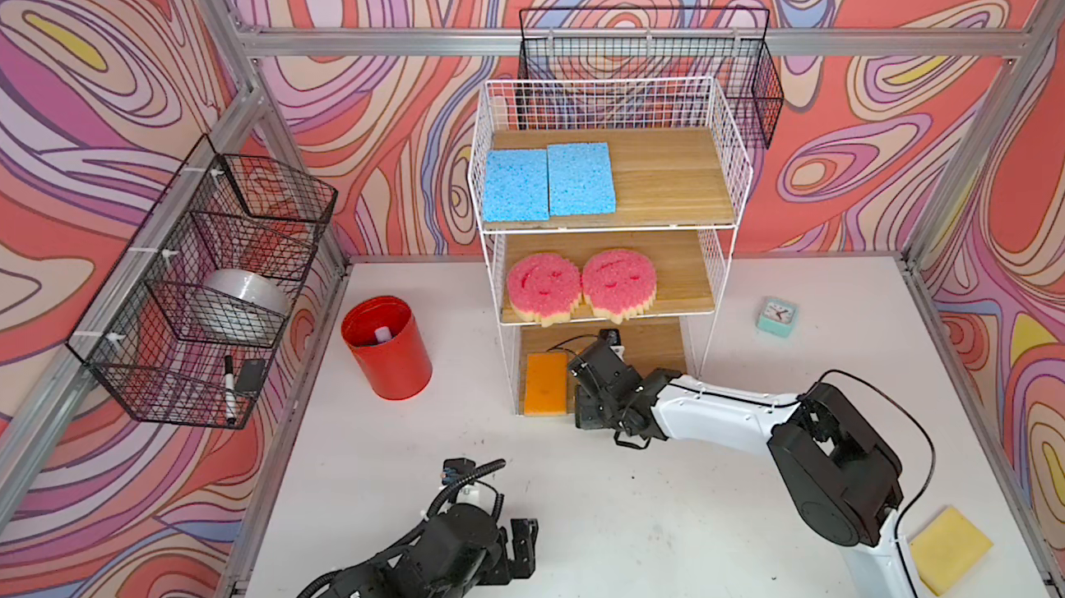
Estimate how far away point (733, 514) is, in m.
0.890
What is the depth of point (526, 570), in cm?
69.9
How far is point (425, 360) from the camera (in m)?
1.070
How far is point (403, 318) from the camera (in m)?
0.946
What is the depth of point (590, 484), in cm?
92.0
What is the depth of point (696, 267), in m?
0.873
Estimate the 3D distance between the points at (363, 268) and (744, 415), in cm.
93.4
